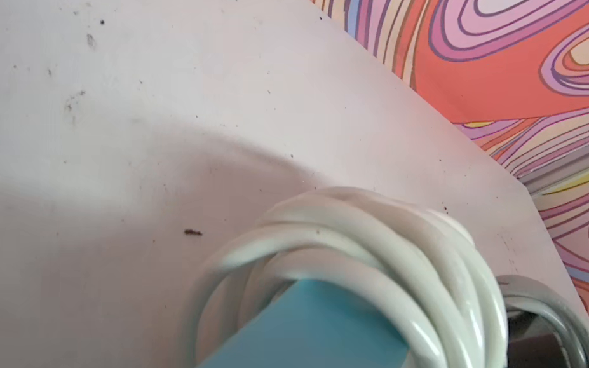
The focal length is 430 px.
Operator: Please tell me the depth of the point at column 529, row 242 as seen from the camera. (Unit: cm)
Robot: 57.5 cm.
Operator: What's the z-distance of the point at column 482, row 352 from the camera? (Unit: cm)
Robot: 11.1 cm.
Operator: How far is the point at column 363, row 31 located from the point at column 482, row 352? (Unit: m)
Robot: 0.394 m.
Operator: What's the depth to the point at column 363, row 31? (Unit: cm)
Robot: 45.3 cm.
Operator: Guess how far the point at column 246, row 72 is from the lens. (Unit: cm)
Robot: 22.9 cm.
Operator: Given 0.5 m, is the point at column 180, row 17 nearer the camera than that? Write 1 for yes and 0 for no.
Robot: 1
